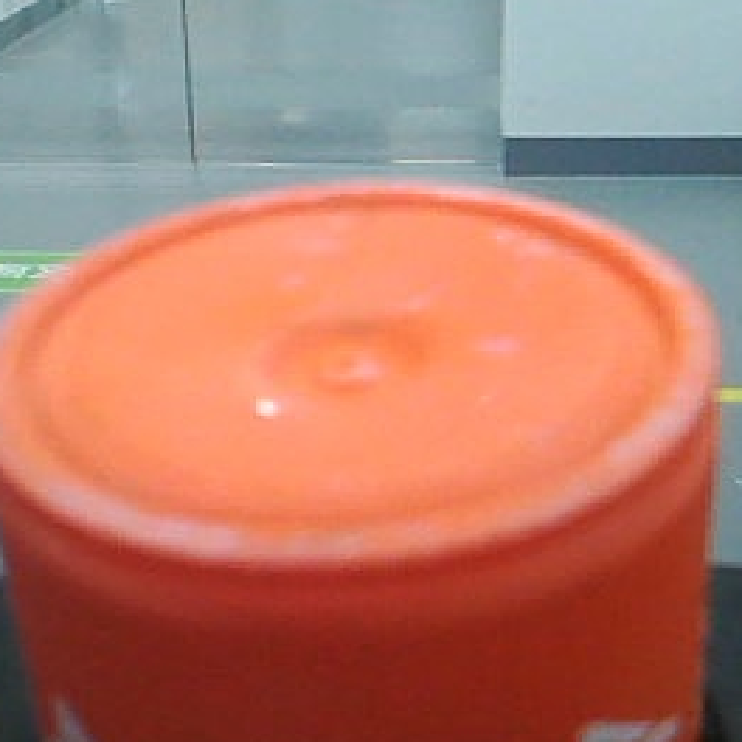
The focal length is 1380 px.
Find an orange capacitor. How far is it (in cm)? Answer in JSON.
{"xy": [355, 586], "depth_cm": 6.8}
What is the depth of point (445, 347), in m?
0.08
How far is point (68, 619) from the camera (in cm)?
7.4
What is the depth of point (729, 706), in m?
0.09
